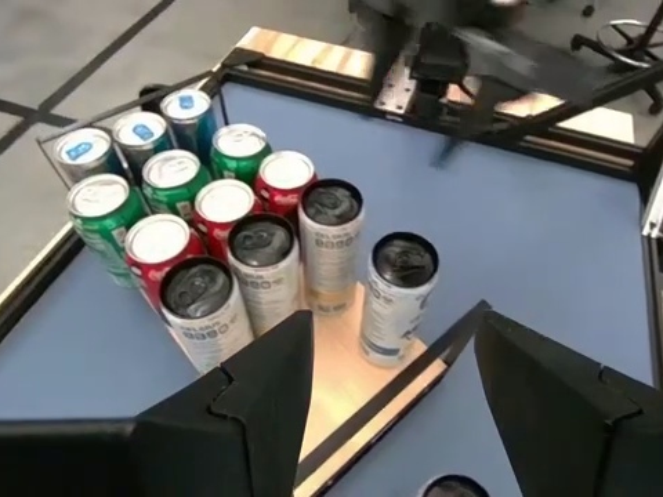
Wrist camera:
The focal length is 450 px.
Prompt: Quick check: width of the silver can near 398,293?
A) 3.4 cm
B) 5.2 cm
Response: B

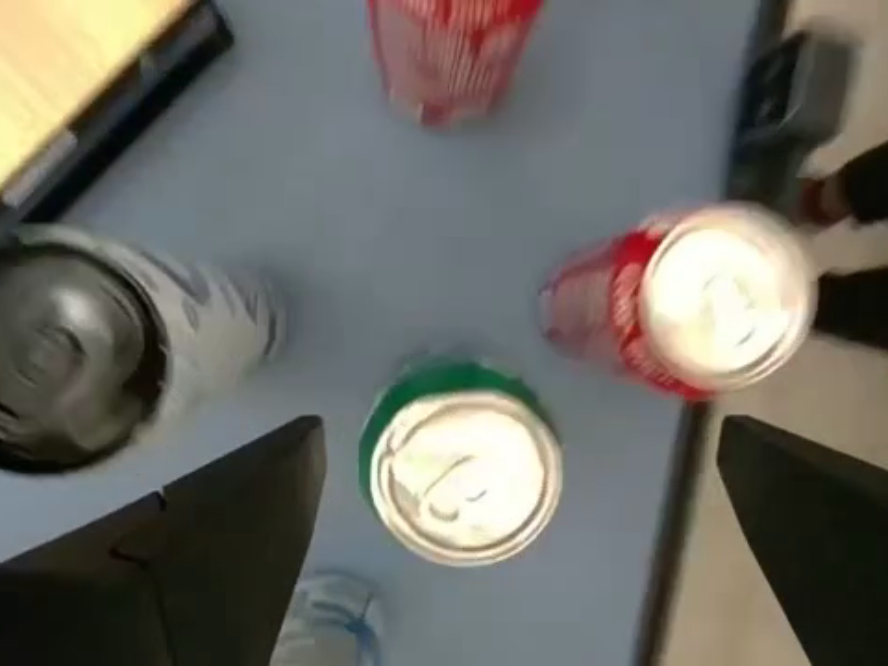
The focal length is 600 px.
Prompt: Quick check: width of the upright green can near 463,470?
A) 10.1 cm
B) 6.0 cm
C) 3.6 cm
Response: B

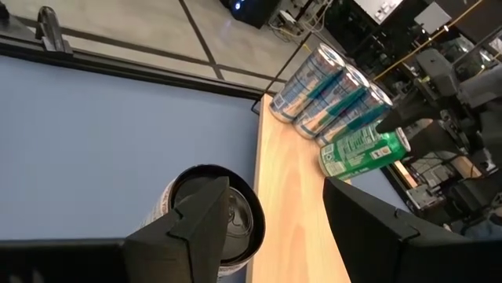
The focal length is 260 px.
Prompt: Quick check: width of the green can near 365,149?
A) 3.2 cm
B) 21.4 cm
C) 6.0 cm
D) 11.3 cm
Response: C

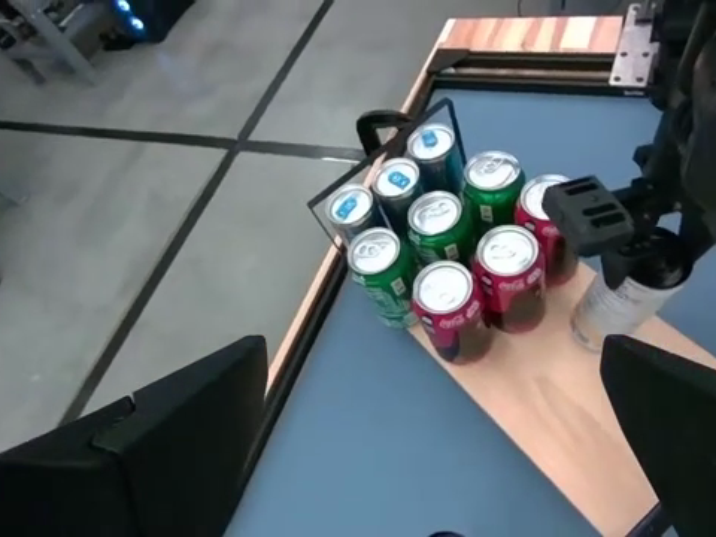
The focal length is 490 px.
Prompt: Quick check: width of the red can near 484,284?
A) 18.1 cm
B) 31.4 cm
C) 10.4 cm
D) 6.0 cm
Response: D

